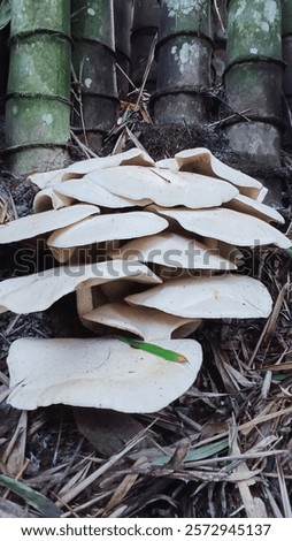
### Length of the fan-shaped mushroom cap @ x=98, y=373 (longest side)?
Roughly 169 mm.

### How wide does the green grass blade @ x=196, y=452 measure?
That'd be about 10 mm.

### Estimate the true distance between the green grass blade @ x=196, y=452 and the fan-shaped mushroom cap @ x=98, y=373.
They're about 113 mm apart.

